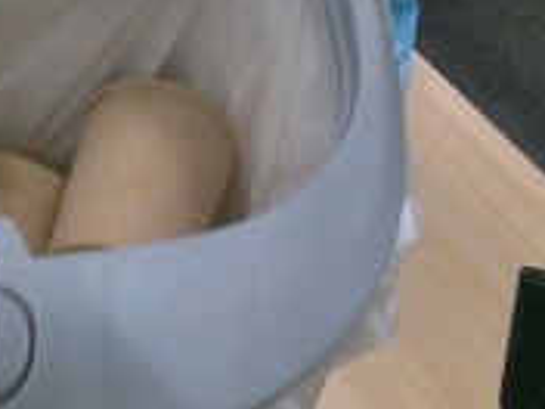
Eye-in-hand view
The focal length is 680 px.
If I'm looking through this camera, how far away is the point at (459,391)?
~0.377 m
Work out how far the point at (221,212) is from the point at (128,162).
~0.052 m
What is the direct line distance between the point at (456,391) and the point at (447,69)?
~1.176 m
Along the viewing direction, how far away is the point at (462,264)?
~0.426 m
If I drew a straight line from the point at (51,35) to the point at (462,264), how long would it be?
~0.281 m
